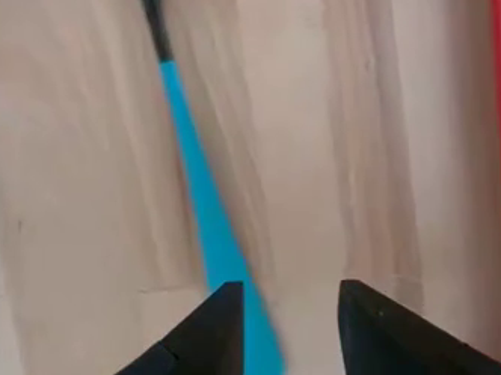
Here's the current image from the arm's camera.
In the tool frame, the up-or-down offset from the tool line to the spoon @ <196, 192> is 0.8 cm up.
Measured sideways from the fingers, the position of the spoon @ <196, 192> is 2.5 cm left.
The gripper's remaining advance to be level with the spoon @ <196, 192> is 5.6 cm.
